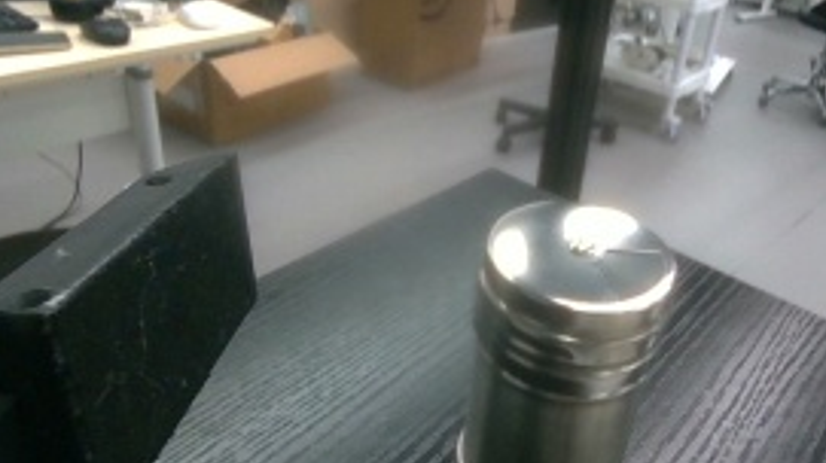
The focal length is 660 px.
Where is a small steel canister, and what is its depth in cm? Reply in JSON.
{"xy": [580, 269], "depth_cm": 12.9}
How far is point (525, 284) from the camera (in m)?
0.12
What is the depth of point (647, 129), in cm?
267.1
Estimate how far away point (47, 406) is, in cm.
5.9
